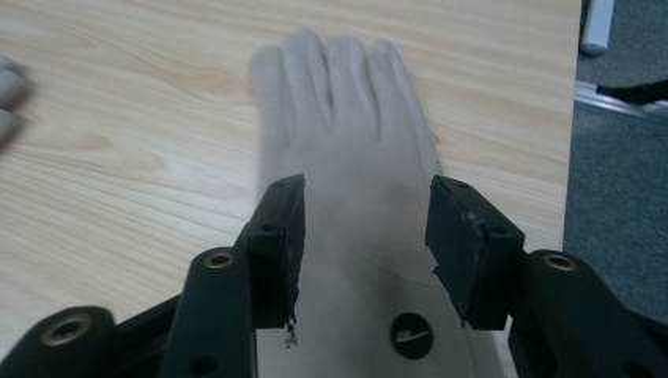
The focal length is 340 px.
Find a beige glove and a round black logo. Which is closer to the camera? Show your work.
Beige glove: at (347, 136), depth ≈ 17.0 cm
Round black logo: at (411, 334), depth ≈ 12.5 cm
Comparison: 12.5 < 17.0
Closer to the camera: round black logo
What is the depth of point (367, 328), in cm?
12.7
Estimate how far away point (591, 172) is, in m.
0.892
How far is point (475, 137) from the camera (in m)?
0.176
